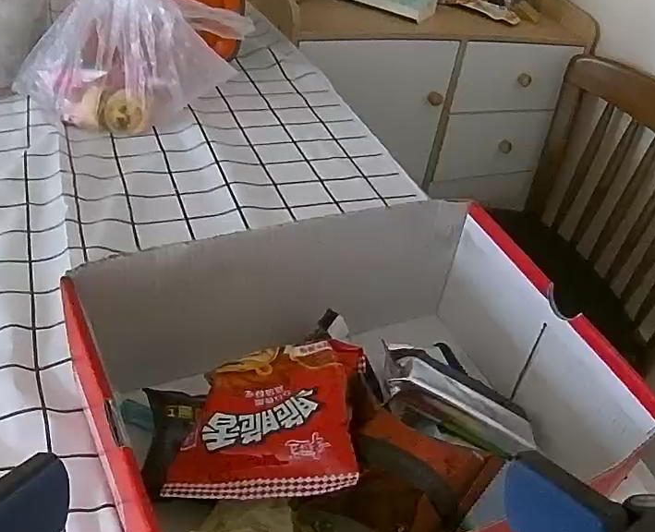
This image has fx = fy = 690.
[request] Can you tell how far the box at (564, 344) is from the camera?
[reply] about 40.7 centimeters
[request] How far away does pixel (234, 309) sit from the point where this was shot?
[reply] about 43.3 centimeters
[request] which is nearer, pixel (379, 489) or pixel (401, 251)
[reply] pixel (379, 489)
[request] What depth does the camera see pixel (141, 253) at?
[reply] about 37.7 centimeters
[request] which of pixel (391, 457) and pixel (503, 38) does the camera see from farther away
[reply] pixel (503, 38)
